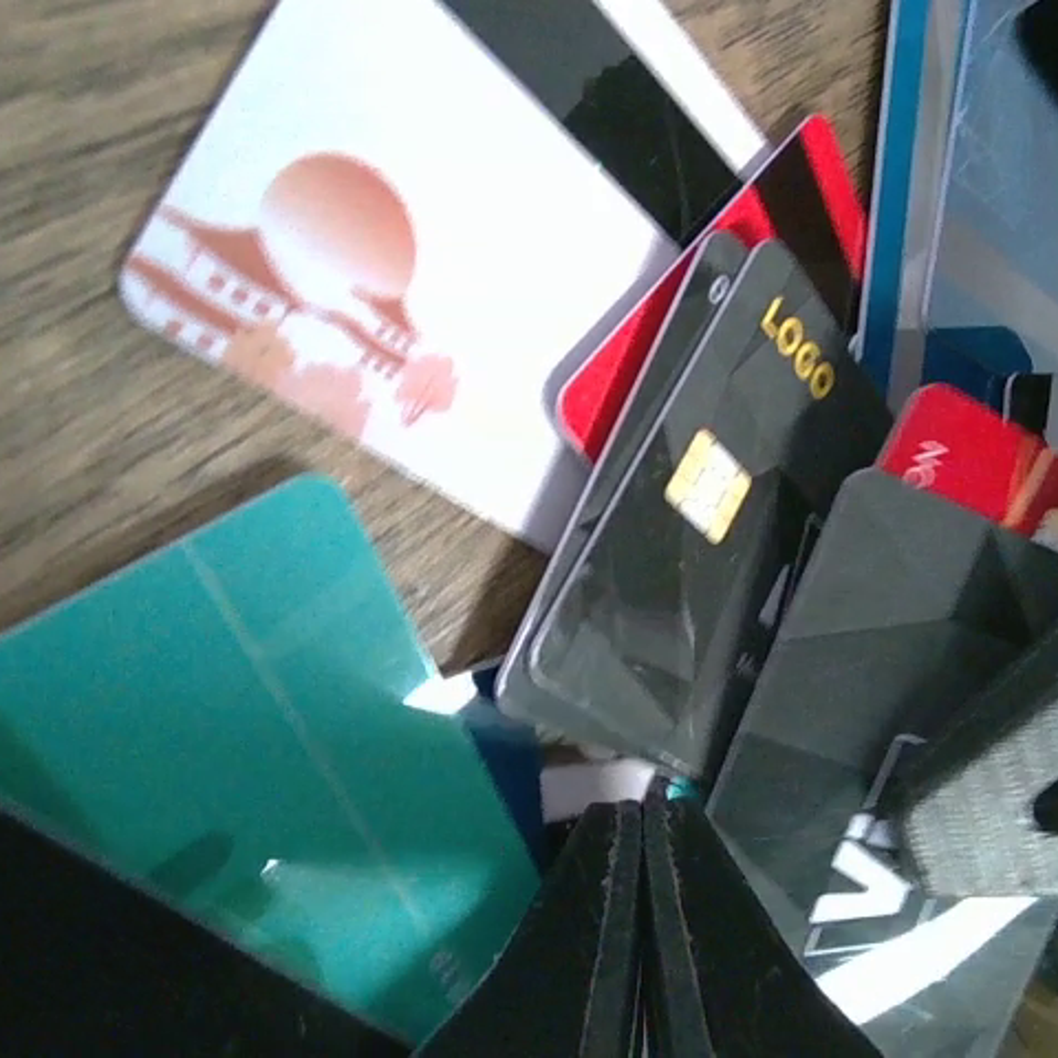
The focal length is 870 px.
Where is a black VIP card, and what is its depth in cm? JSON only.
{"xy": [655, 638], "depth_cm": 9.1}
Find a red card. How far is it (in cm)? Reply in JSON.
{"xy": [801, 203], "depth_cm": 10.2}
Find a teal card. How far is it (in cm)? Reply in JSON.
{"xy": [199, 721], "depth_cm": 6.4}
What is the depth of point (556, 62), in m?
0.079
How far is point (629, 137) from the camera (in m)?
0.085
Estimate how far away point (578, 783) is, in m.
0.091
